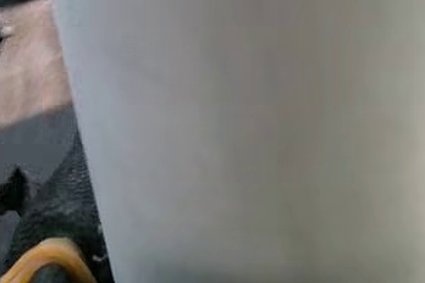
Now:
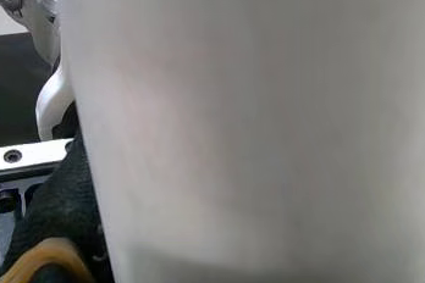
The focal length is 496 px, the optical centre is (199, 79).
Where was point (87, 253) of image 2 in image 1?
on the gripper
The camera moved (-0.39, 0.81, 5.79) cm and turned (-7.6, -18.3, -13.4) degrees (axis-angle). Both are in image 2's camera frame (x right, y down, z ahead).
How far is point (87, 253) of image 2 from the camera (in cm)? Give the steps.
In image 1: it moves with the camera, so can't triangulate
Depth by eye ≈ 6.1 cm
